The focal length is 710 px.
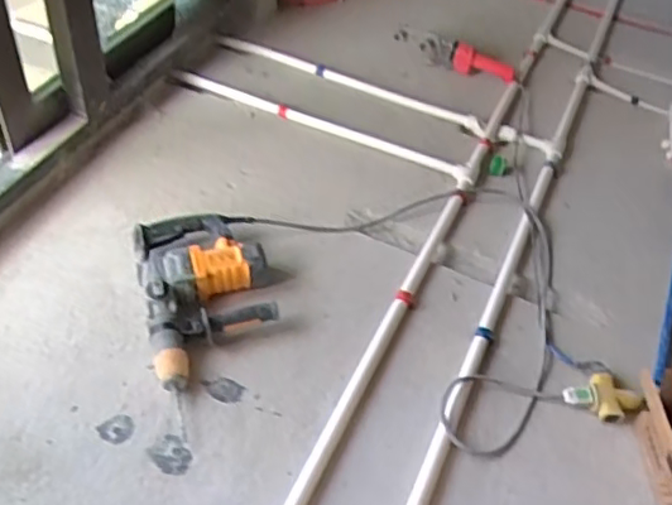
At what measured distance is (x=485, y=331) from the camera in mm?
1299

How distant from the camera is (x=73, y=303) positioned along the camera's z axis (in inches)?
52.06

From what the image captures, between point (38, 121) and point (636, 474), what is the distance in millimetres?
1329

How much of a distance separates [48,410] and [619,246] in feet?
4.145

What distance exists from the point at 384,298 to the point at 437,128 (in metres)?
0.602

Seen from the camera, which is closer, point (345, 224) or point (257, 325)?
point (257, 325)

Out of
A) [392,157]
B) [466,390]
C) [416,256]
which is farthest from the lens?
[392,157]

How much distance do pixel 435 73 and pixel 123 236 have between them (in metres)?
0.932

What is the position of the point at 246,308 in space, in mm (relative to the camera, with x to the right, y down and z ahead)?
(-161, 102, 1278)

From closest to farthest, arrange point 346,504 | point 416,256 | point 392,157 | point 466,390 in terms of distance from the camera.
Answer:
point 346,504
point 466,390
point 416,256
point 392,157

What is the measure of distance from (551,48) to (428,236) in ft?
2.936

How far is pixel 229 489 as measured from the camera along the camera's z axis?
3.593 ft

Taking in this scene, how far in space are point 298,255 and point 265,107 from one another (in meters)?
0.534

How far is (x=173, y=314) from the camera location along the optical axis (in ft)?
4.059

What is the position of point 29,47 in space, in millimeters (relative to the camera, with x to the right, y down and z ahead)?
(-848, -568, 1955)

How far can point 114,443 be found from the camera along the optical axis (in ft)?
3.697

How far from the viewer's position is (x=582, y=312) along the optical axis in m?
1.403

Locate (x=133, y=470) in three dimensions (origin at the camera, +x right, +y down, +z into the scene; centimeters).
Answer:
(-31.6, 34.0, 110.2)

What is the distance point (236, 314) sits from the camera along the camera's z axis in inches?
50.12

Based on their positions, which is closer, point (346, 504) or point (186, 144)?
point (346, 504)

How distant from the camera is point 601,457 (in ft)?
3.894

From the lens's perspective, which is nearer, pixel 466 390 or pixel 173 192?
pixel 466 390

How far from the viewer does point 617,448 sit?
1203 millimetres
